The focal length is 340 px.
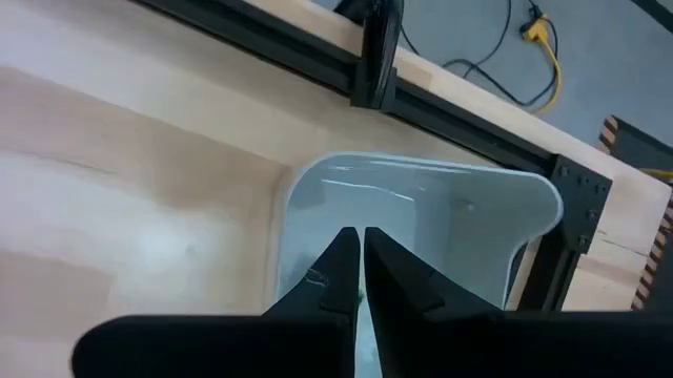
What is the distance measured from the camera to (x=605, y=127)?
1416 millimetres

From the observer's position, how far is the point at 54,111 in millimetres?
171

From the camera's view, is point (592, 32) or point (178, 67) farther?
point (592, 32)

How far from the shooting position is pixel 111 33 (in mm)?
175

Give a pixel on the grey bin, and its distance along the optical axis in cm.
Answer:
(442, 200), 22.9 cm

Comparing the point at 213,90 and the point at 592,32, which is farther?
the point at 592,32

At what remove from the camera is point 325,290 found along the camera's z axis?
0.217 ft

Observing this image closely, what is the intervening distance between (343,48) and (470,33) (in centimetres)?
119.0

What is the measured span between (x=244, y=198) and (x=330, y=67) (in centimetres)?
9.2

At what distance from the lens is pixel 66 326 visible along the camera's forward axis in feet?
0.602

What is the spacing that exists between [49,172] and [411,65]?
0.217 m

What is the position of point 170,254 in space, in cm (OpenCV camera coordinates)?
(-9.4, 3.9, 19.5)

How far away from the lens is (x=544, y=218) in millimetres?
174

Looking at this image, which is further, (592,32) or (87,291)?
(592,32)

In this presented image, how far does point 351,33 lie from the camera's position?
206mm

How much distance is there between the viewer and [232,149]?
0.199m

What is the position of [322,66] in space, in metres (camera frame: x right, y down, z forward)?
(-0.007, -0.068, 0.196)

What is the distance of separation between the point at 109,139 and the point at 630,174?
39.9 centimetres
